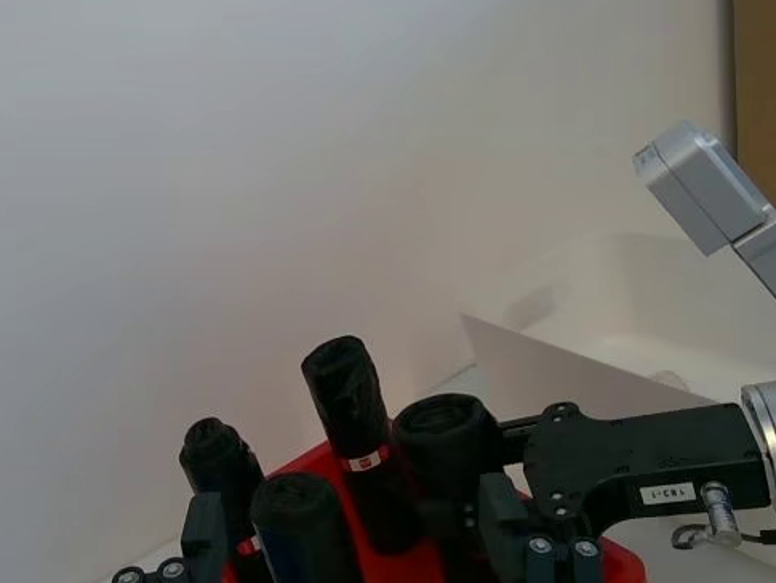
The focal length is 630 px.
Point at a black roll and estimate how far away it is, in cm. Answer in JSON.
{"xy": [300, 521], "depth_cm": 26.5}
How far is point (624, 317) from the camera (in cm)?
60.4
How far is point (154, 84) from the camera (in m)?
0.461
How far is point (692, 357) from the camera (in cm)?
55.3
